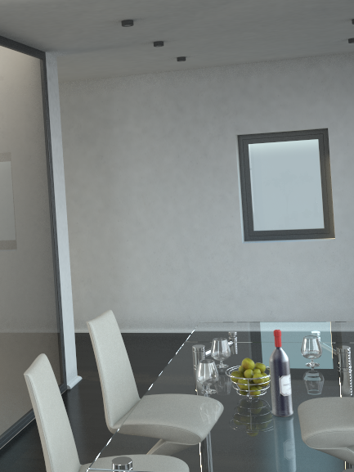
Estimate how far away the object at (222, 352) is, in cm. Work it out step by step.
Endpoints: (221, 337), (221, 368)
Physical size ≈ 15.2 cm
Apparent size = 368 − 337 = 31 px
Focal length ≈ 730 px
Distance from the camera = focal length × physical size ÷ apparent size = 730 × 15.2 ÷ 31 = 357.9 cm
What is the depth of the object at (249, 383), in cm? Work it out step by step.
Endpoints: (230, 378), (269, 378)
Physical size ≈ 16.7 cm
Apparent size = 269 − 230 = 39 px
Distance from the camera = focal length × physical size ÷ apparent size = 730 × 16.7 ÷ 39 = 312.6 cm
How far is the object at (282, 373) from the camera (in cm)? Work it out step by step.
Endpoints: (276, 329), (283, 417)
Physical size ≈ 33.9 cm
Apparent size = √((283 − 276)² + (417 − 329)²) = 88 px
Distance from the camera = focal length × physical size ÷ apparent size = 730 × 33.9 ÷ 88 = 281.2 cm
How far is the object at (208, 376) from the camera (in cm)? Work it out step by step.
Endpoints: (207, 358), (207, 395)
Physical size ≈ 16.1 cm
Apparent size = 395 − 358 = 37 px
Distance from the camera = focal length × physical size ÷ apparent size = 730 × 16.1 ÷ 37 = 317.6 cm
